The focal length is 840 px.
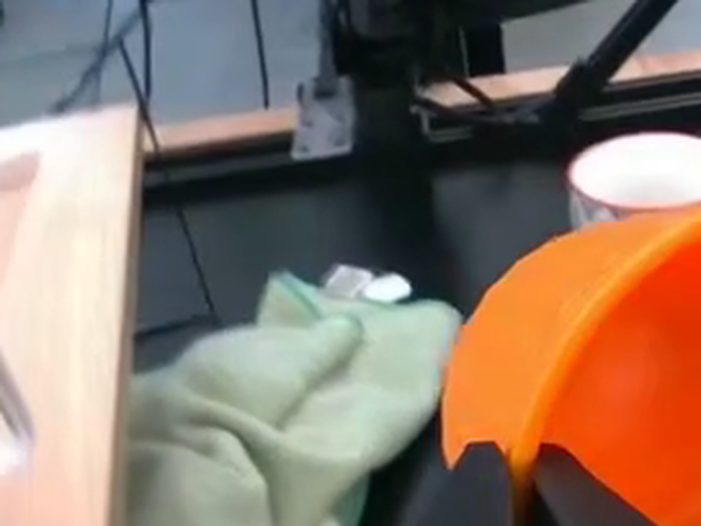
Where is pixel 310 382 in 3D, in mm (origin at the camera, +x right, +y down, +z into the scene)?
(-20, 65, 449)

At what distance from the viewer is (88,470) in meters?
0.24

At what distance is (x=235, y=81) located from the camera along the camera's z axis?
3223 millimetres

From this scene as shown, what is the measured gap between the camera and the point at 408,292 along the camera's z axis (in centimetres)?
54.1

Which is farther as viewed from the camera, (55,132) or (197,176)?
(197,176)

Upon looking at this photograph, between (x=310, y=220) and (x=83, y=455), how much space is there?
42.3 cm

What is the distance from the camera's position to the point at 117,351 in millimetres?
286

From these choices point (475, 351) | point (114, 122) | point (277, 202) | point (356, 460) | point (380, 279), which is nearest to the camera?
point (475, 351)

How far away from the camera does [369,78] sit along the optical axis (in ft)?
2.26

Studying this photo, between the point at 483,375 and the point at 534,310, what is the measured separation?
1.5 cm

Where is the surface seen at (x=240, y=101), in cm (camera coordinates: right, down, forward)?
(-37.7, -56.4, 308.2)

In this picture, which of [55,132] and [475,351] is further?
[55,132]

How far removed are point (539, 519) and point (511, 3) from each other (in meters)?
0.42

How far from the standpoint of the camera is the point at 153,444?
349 mm

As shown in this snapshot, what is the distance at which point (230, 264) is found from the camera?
2.044 ft

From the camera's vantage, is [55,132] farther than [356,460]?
Yes

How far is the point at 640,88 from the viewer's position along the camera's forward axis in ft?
2.37

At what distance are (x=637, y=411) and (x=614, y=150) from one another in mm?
311

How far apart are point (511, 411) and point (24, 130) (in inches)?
17.95

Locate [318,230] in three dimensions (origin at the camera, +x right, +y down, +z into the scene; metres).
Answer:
(-0.022, -0.023, 0.640)

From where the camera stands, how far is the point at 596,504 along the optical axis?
0.08 meters

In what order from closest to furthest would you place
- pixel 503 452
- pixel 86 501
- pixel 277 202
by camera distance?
pixel 503 452, pixel 86 501, pixel 277 202

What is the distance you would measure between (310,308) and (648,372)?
389 millimetres
